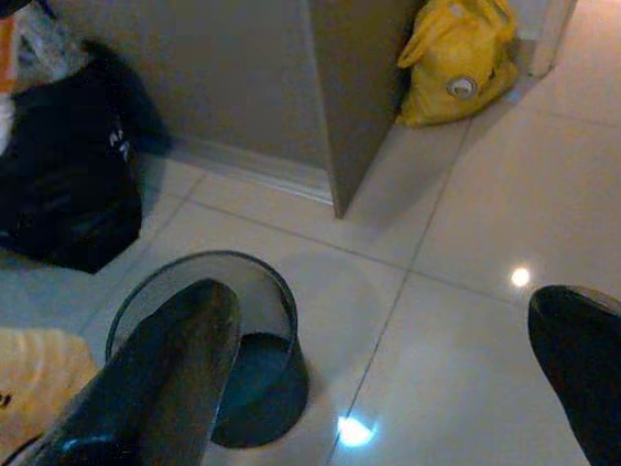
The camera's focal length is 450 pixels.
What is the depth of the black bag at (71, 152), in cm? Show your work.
Actual span ≈ 38.7 cm
Opposite edges: (71, 76), (71, 267)
Apparent span = 267 - 76 = 191 px
Distance = focal length * actual span / apparent span = 450 * 38.7 / 191 = 91.2 cm
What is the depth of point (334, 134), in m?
0.82
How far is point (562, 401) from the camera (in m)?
0.09
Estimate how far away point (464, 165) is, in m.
1.04
